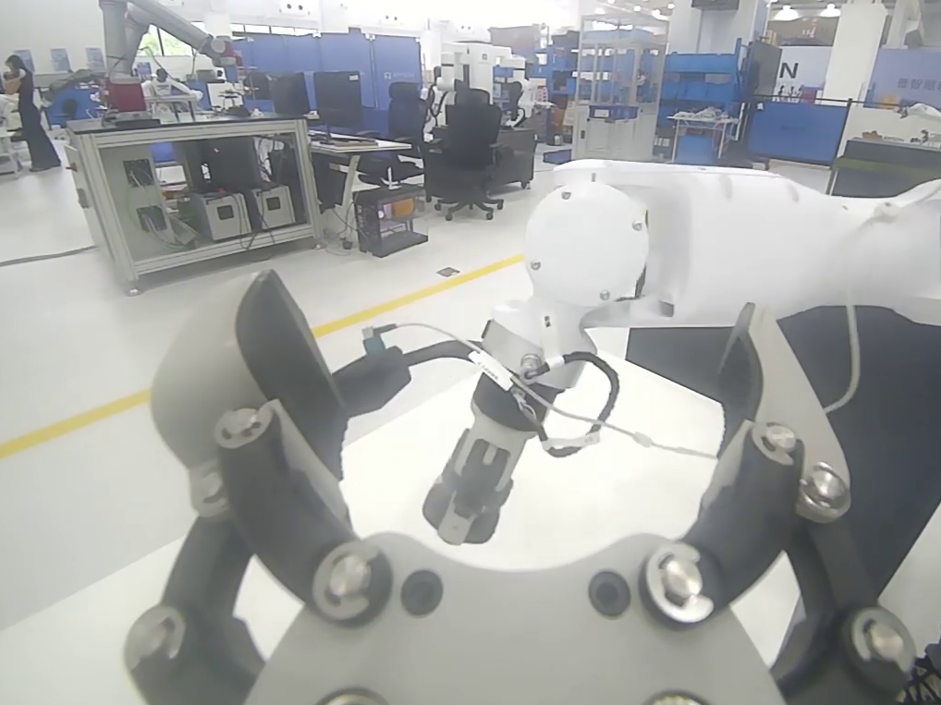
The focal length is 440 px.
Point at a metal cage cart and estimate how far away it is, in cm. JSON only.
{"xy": [618, 72], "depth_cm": 568.5}
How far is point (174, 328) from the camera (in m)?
2.237
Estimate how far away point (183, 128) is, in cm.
263.8
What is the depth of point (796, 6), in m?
6.334
